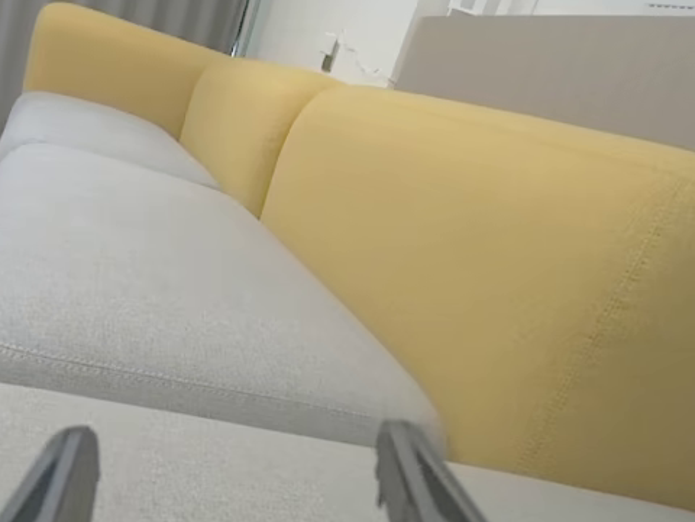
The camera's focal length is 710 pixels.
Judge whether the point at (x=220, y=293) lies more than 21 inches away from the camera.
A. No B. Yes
B.
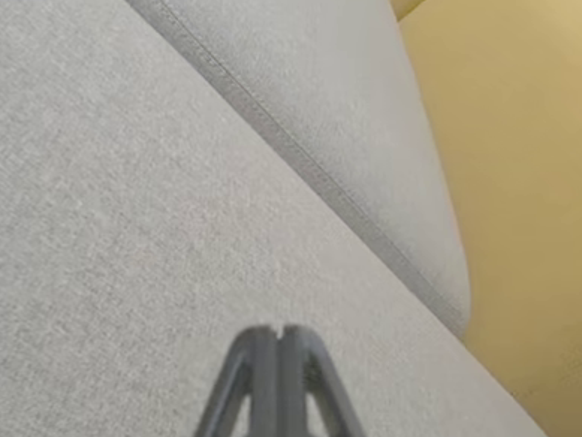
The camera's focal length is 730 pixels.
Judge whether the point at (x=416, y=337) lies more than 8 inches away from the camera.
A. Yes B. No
A.
